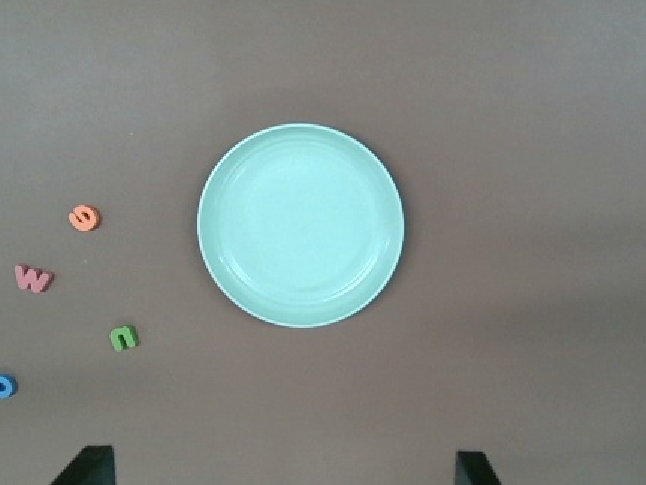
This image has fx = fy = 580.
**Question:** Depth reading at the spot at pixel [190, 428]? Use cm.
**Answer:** 63.1

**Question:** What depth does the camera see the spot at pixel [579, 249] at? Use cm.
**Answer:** 57.7

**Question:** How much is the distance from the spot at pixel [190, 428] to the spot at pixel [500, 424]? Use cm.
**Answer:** 33.7

